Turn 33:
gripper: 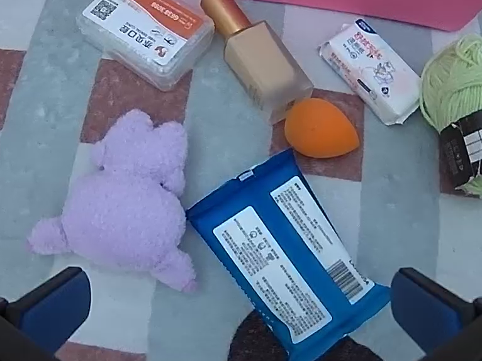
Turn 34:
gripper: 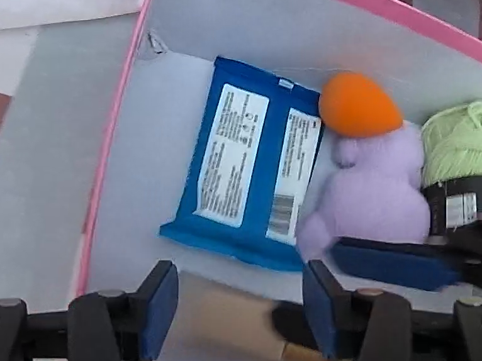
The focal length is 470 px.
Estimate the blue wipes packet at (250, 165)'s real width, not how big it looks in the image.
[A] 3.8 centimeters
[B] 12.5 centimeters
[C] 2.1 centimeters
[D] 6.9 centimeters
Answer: D
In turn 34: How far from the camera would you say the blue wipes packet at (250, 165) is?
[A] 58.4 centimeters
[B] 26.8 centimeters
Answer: B
